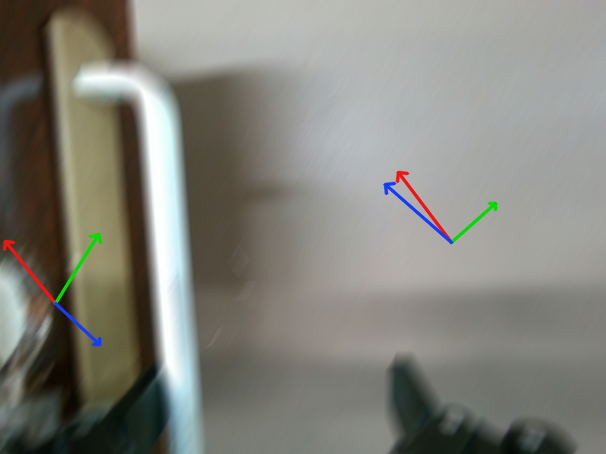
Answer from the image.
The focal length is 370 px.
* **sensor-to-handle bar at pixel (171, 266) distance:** 0.131 meters.
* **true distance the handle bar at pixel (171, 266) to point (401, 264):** 0.174 meters.
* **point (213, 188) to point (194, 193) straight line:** 0.017 meters.
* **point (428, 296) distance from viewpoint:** 0.258 meters.
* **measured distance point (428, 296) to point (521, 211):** 0.084 meters.
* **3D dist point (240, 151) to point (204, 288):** 0.112 meters.
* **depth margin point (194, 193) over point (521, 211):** 0.047 meters.
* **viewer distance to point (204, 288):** 0.293 meters.
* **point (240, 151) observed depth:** 0.280 meters.
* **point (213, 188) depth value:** 0.286 meters.
